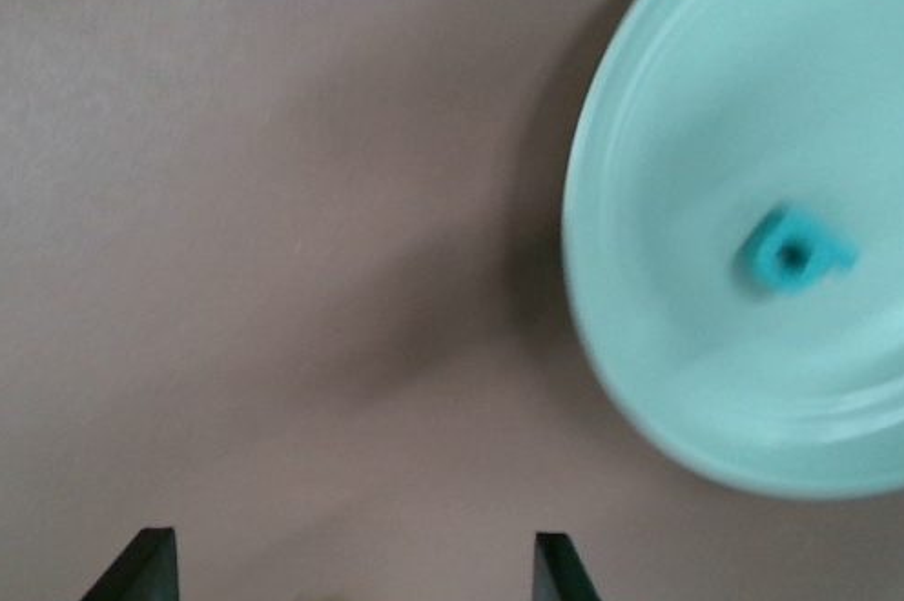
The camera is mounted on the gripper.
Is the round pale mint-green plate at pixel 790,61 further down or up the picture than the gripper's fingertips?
up
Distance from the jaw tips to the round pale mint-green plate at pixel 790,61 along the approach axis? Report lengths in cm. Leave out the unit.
5.9
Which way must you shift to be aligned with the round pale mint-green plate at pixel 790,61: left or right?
right
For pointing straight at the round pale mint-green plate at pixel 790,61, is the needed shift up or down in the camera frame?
up
